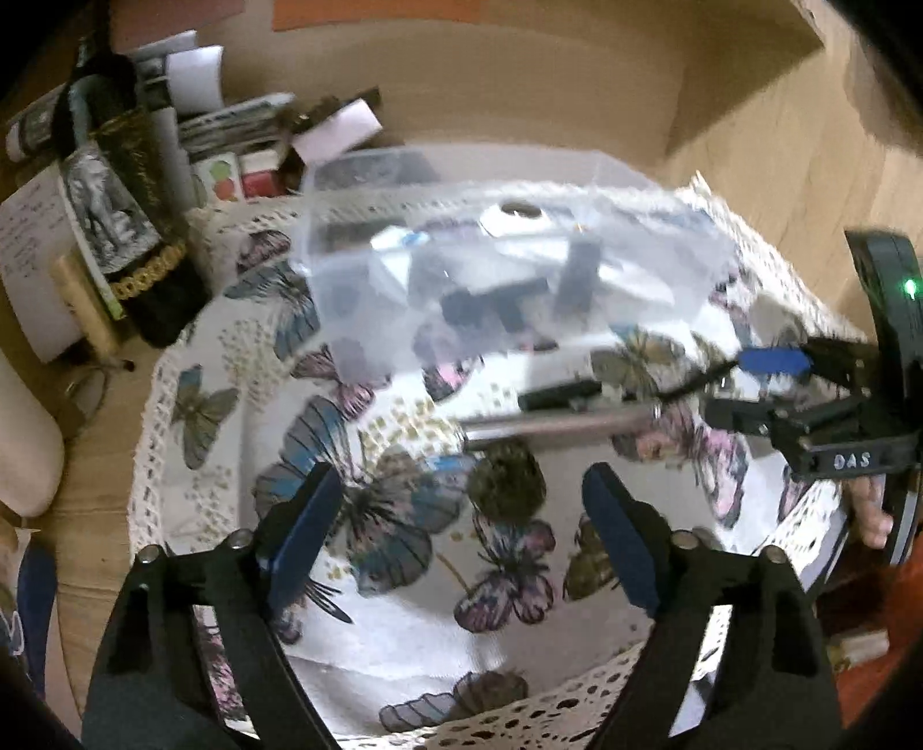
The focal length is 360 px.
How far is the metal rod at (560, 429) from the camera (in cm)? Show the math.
Actual size: about 1.7 cm
Endpoints: (559, 409), (562, 446)
Size in the image = sqrt((562 - 559)^2 + (446 - 409)^2) = 37 px
Depth = focal length * actual size / size in the image = 360 * 1.7 / 37 = 16.5 cm
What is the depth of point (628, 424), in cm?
15.9
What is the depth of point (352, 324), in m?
0.142
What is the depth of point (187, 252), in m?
0.180
